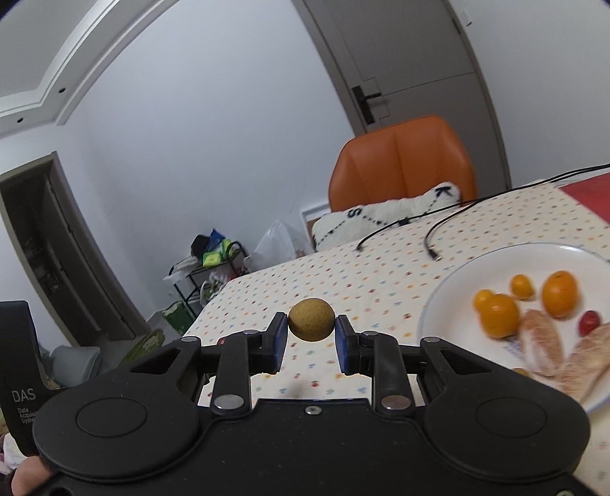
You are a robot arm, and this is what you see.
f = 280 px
Can you tell me whether the round yellow-brown fruit at (312,319) or the white plate at (450,290) is closer to the camera?
Answer: round yellow-brown fruit
Tell me the distance between the camera and the surface at (391,97). Use cm. Just the number.
Answer: 139.3
Need depth of the surface at (418,24) from the camera. Use cm. Just the number.
Answer: 115.0
Distance of the surface at (418,24) relative to the round yellow-brown fruit at (312,319)? Use cm. Just the number.
Answer: 176.7
Can you tell how far the surface at (337,49) is from the camera? Use cm. Just the number.
Answer: 130.9
